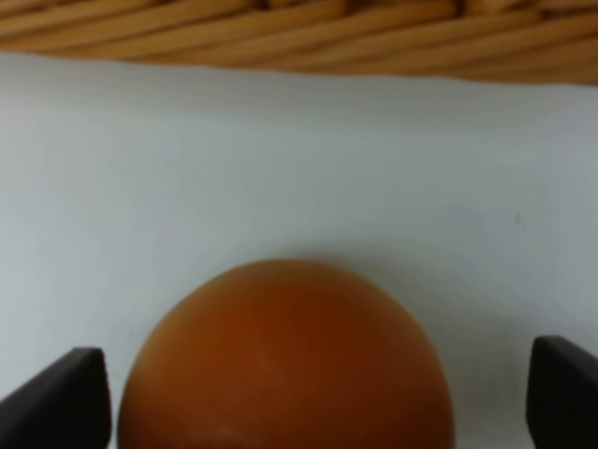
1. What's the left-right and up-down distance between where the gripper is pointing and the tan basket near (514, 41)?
The offset is 2.7 centimetres to the right and 6.7 centimetres up.
